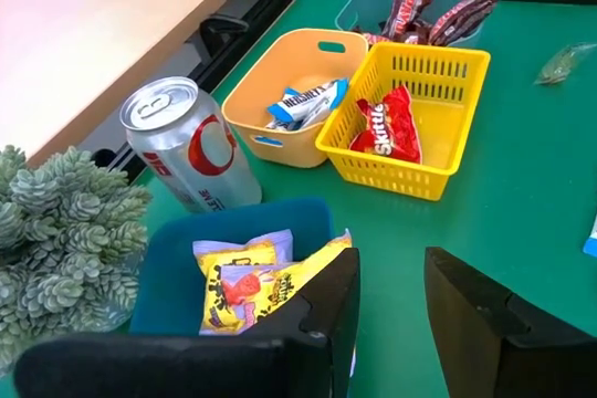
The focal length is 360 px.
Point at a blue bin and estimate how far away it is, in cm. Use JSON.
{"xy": [166, 281], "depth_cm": 24.3}
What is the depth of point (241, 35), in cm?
49.0
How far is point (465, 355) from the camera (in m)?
0.07
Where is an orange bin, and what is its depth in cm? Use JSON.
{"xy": [293, 72], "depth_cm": 41.2}
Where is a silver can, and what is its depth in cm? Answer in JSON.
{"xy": [188, 144], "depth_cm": 23.6}
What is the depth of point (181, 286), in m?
0.26
